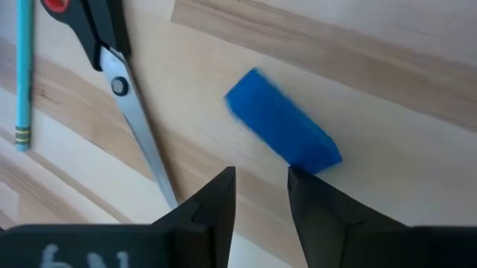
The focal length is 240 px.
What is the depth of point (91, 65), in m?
0.148
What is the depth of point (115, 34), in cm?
12.7
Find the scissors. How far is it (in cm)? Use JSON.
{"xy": [119, 82], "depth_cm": 13.1}
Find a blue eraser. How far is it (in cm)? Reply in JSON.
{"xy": [284, 134], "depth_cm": 10.6}
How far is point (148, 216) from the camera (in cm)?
15.0
